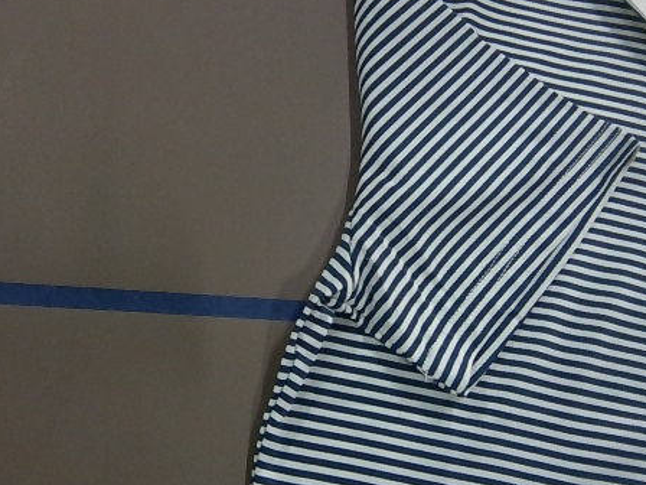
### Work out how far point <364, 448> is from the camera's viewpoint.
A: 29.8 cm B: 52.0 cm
A

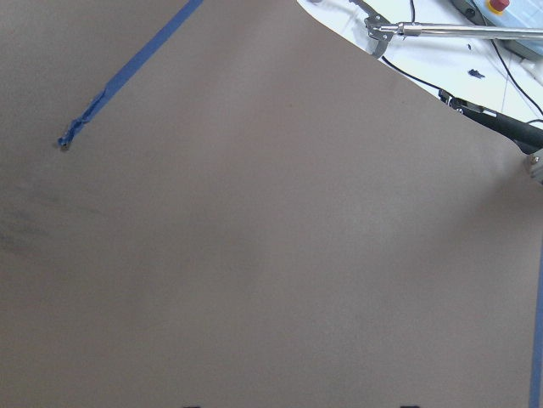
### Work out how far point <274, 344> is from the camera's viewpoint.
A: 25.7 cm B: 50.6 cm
A

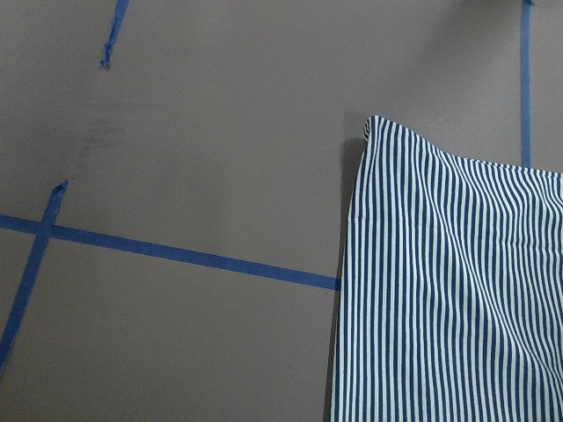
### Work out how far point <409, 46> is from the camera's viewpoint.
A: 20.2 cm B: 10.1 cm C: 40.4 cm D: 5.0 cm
C

